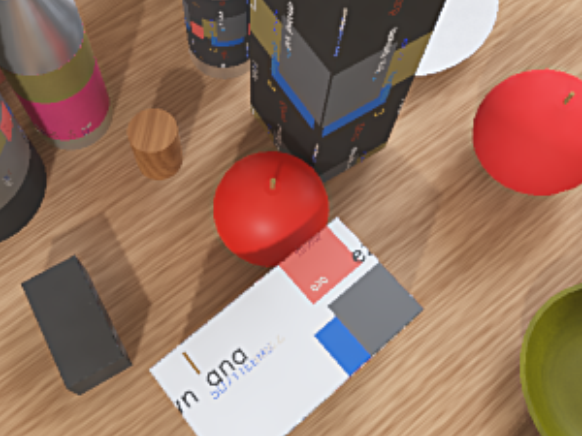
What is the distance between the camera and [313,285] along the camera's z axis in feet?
1.145

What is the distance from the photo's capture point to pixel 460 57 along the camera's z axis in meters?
0.479

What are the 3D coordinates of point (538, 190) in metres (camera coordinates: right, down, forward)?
(0.152, -0.018, 0.422)

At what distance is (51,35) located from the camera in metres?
0.344

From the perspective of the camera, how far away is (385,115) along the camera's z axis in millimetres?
407

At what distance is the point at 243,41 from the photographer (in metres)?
0.443

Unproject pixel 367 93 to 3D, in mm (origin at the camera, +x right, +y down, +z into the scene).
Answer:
(42, -69, 361)

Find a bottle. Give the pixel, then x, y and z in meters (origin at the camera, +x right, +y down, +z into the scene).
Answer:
(41, 45), at (-0.138, -0.096, 0.344)

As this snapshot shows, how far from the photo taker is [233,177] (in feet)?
1.269

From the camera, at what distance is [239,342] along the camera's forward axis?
13.22 inches

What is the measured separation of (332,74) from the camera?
1.035 feet

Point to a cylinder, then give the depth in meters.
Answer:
(156,144), 0.408 meters
